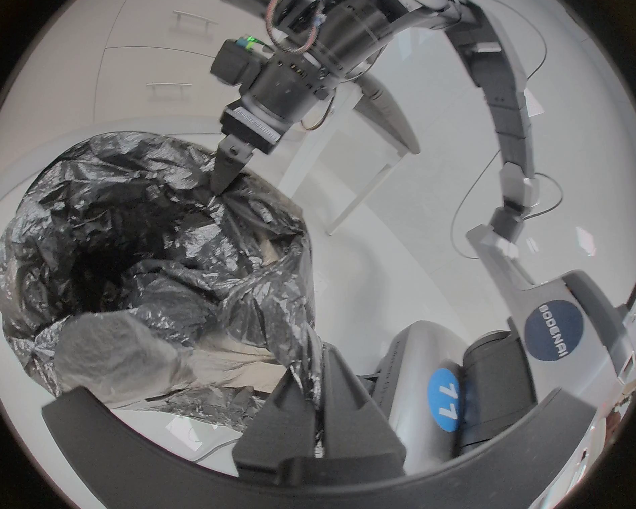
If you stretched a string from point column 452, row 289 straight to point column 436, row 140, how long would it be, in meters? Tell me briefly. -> Point column 452, row 289 and point column 436, row 140 sit about 1.066 m from each other.
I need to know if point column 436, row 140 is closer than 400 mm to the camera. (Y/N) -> N
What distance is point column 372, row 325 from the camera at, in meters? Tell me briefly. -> Point column 372, row 325 sits 0.552 m from the camera.
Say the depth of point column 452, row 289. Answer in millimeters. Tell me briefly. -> The range from the camera to point column 452, row 289 is 1127 mm.
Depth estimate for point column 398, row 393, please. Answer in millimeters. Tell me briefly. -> In this image, the depth of point column 398, row 393 is roughly 175 mm.
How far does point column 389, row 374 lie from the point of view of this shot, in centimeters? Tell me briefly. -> The depth of point column 389, row 374 is 22.6 cm.
